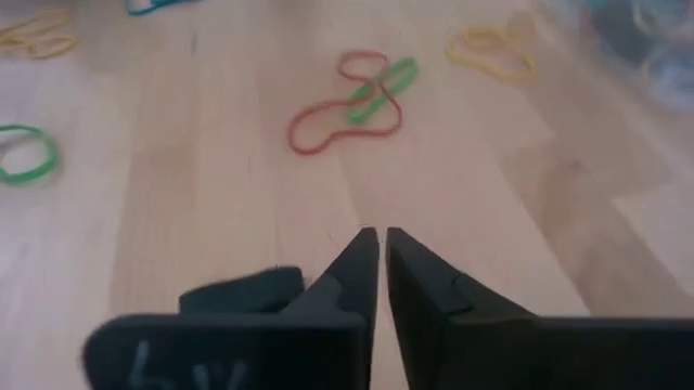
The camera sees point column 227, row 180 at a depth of 22.9 centimeters.
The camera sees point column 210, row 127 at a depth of 25.9 centimeters.
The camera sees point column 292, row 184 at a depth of 22.3 centimeters.
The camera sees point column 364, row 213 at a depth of 20.7 centimeters.
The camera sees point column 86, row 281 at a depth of 19.3 centimeters.
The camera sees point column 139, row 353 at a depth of 3.3 centimeters.
